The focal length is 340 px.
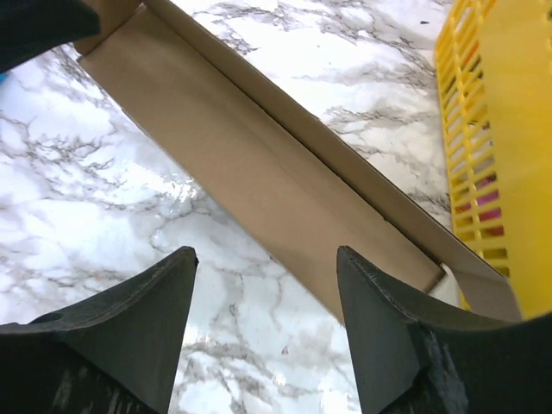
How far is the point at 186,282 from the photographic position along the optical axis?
13.5 centimetres

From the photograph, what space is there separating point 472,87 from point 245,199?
259mm

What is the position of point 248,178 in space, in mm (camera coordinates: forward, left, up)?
(210, 18, 19)

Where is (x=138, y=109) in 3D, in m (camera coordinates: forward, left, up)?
(0.216, 0.090, 0.064)

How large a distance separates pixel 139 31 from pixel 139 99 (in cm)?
4.8

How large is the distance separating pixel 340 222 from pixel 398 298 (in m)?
0.120

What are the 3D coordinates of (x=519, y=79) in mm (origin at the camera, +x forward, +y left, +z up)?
(241, -174, 93)

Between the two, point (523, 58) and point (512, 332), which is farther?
point (523, 58)

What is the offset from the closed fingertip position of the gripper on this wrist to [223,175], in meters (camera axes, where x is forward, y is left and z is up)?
(0.061, 0.028, 0.040)

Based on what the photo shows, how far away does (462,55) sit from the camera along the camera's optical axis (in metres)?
0.325

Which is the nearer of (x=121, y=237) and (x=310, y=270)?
(x=310, y=270)

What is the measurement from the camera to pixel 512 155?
25.0cm

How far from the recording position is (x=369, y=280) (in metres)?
0.100

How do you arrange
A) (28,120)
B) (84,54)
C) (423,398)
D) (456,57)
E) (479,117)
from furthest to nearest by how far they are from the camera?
(28,120)
(456,57)
(479,117)
(84,54)
(423,398)

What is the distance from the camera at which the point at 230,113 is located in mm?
217

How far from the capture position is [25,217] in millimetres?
386

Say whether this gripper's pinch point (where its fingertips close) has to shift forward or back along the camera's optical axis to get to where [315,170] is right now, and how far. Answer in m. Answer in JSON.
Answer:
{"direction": "forward", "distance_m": 0.062}

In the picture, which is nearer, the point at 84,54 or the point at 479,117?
the point at 84,54

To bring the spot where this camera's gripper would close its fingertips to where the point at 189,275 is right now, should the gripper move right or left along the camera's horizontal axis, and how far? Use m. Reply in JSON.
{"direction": "left", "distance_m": 0.031}

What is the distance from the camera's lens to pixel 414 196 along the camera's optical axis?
1.260 ft

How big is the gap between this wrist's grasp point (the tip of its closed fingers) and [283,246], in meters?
0.054

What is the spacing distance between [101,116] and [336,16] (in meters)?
0.319

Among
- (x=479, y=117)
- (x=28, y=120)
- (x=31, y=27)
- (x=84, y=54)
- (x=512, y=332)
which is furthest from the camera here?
(x=28, y=120)

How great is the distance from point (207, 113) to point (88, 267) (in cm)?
26.1

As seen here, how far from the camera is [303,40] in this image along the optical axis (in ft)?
1.386

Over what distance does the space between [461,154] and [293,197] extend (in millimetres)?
220

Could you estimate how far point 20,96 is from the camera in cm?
41.4
